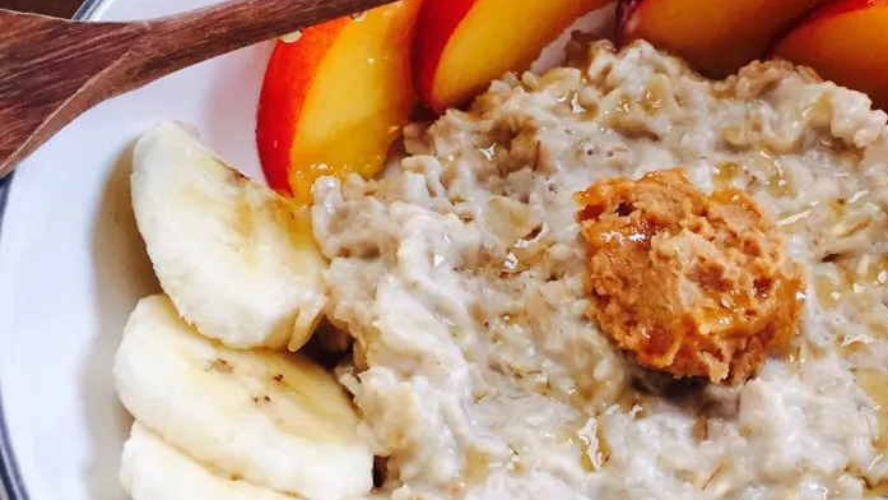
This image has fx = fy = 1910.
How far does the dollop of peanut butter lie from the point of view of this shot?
24.6cm.
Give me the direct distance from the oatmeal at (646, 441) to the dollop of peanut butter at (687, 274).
2.2cm.
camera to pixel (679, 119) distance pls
26.9cm.
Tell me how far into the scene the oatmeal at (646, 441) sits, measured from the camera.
24.6cm.
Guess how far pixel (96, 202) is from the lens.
24.0cm.
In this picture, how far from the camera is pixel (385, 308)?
24.3cm.
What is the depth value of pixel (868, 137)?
26.4cm.
